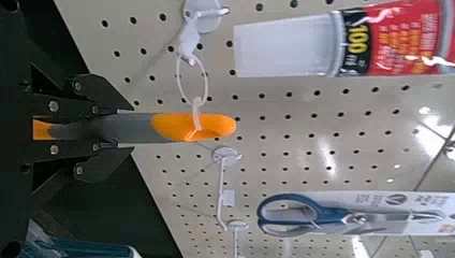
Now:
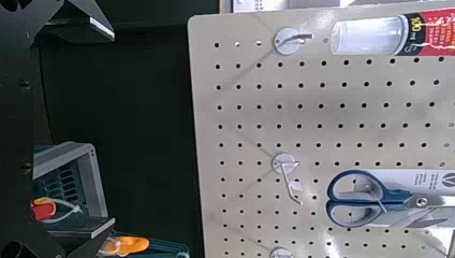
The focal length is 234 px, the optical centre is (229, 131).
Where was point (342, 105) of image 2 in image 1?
[289, 94]
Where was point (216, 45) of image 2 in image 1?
[105, 24]
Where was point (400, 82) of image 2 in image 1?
hidden
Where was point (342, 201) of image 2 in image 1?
[273, 222]
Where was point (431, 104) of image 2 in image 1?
[405, 87]
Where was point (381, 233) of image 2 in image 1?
hidden
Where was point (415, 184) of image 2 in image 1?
[356, 202]
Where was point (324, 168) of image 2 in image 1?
[272, 158]
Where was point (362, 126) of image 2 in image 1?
[314, 116]
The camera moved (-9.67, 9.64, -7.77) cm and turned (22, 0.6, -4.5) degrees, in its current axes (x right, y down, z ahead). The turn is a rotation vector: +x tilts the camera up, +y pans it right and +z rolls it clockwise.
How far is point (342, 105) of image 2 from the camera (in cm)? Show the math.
In image 1: (289, 94)
Lens distortion: small
Without the rotation = (289, 94) rotated by (-22, -0.6, 4.5) degrees = (287, 190)
Parallax in y = 190 - 105 = 85 px
Pixels from centre = 190 - 131 = 59 px
Depth = (focal length * move down - pixels from centre * move ahead) / parallax = (234 * 9.64 - 59 * (-7.77)) / 85 = (2255.76 - (-458.43)) / 85 = 2714.19 / 85 = 31.9 cm
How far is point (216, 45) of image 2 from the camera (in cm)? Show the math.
In image 1: (105, 24)
Lens distortion: small
Without the rotation = (105, 24) rotated by (-22, -0.6, 4.5) degrees = (119, 112)
Parallax in x = 119 - 216 = -97 px
Pixels from centre = 119 - 229 = -110 px
Depth = (focal length * move right - pixels from centre * move ahead) / parallax = (234 * (-9.67) - (-110) * (-7.77)) / (-97) = (-2262.78 - 854.7) / (-97) = -3117.48 / (-97) = 32.1 cm
